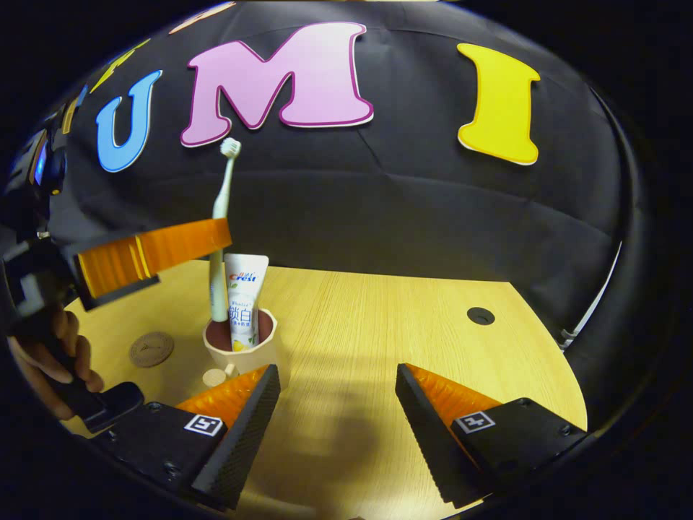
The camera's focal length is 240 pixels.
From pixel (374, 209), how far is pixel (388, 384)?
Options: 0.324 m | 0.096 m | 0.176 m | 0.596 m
0.324 m
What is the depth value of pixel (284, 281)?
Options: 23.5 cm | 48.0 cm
48.0 cm
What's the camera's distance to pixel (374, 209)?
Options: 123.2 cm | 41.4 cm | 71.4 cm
41.4 cm
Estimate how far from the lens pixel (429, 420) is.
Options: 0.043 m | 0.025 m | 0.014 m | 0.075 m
0.075 m
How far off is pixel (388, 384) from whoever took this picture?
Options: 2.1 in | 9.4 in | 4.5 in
9.4 in
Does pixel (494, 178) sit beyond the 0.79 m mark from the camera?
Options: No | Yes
No
